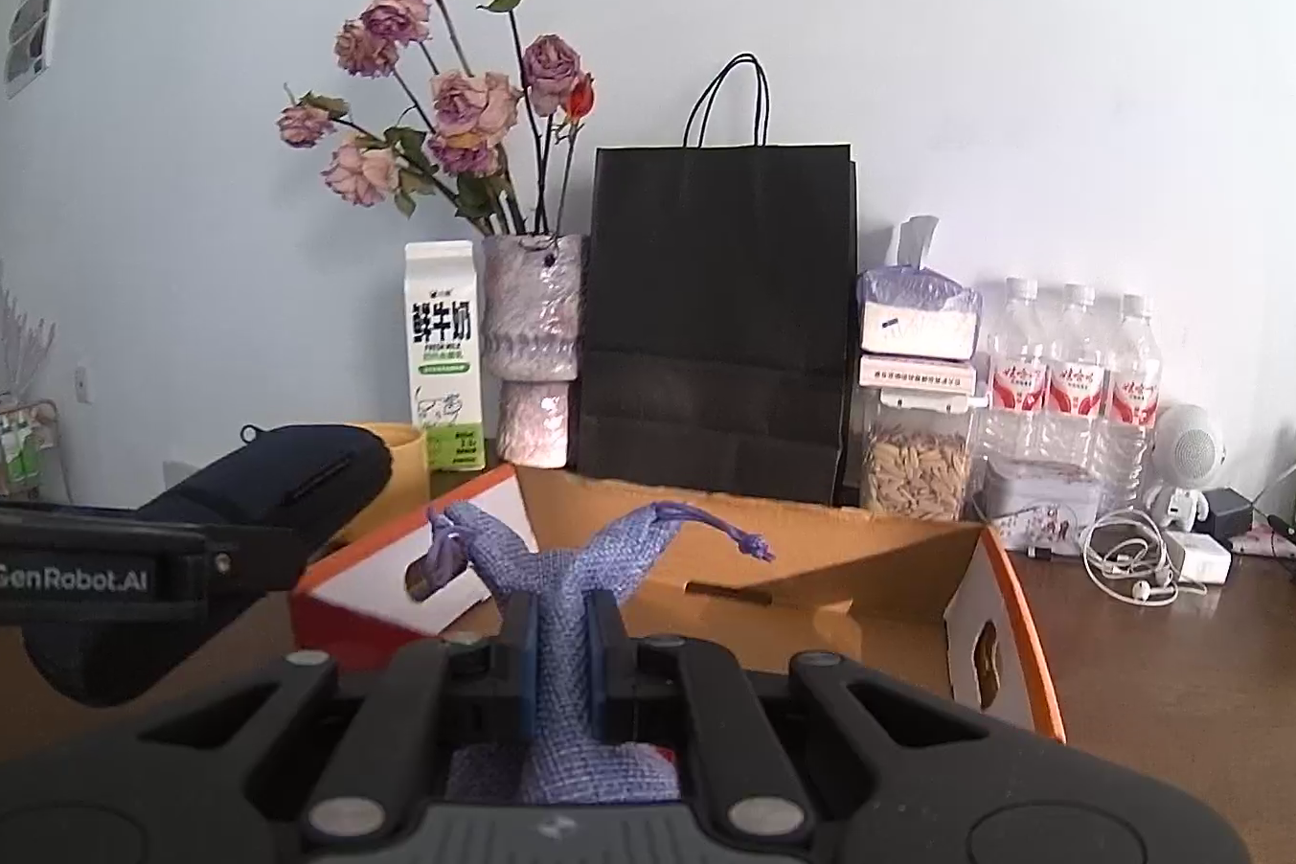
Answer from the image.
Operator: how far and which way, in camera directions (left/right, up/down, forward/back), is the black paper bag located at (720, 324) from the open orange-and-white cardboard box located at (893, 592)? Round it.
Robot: left: 7 cm, up: 20 cm, forward: 21 cm
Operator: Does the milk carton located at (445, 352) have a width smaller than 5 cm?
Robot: no
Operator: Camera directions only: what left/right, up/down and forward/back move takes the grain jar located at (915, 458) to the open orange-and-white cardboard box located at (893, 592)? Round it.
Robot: left: 9 cm, down: 8 cm, back: 14 cm
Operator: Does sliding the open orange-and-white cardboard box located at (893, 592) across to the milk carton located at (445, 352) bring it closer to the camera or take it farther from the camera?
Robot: farther
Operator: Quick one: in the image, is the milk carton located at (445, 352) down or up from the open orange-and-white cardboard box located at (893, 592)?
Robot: up
